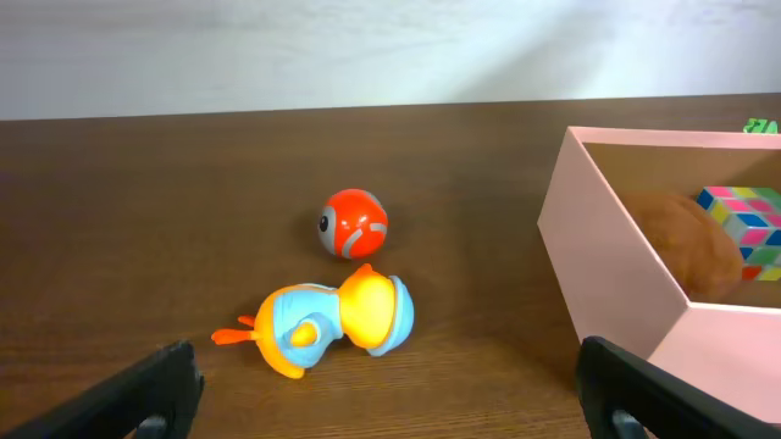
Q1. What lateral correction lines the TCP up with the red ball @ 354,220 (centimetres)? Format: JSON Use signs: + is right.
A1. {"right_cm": -3.0}

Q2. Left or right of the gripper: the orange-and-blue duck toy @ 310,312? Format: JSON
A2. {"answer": "left"}

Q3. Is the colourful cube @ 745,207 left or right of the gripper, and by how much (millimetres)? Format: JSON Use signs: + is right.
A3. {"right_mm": 277}

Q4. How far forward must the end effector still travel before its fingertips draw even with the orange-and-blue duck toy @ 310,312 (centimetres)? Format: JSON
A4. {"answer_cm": 11.8}

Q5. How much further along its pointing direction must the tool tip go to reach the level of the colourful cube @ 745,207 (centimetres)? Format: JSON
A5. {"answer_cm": 21.1}

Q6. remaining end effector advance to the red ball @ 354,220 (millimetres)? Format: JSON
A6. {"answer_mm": 208}

